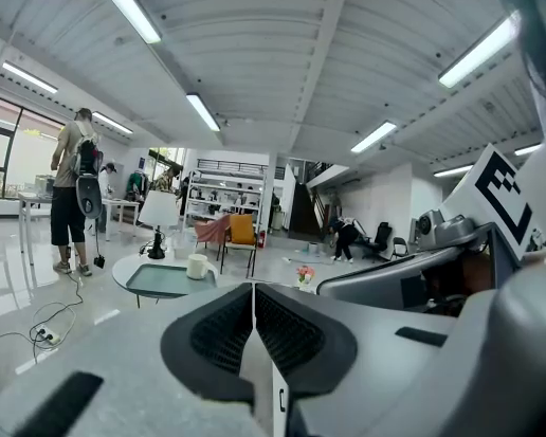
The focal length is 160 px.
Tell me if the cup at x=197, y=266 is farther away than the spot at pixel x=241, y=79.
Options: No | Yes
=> No
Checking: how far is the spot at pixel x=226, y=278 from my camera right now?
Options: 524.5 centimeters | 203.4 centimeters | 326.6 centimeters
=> 203.4 centimeters
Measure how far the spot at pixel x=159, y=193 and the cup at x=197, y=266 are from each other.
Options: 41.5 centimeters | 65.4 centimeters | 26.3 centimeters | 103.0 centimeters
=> 41.5 centimeters
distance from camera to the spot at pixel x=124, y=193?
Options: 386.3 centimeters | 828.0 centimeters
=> 386.3 centimeters
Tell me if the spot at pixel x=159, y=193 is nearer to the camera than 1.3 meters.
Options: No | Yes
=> Yes
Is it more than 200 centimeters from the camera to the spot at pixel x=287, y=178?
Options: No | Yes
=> Yes
